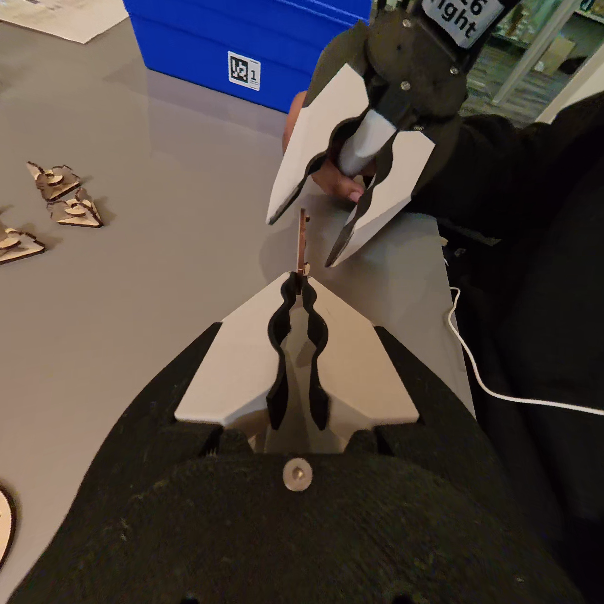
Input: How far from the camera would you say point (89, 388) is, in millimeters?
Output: 143 mm.
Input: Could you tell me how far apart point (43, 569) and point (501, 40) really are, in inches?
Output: 240.9 in.
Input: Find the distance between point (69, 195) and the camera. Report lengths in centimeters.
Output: 20.7 cm.
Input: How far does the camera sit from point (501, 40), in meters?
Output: 3.721 m.
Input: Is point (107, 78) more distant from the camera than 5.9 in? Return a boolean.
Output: True
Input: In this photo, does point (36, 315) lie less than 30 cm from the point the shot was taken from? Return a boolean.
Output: True
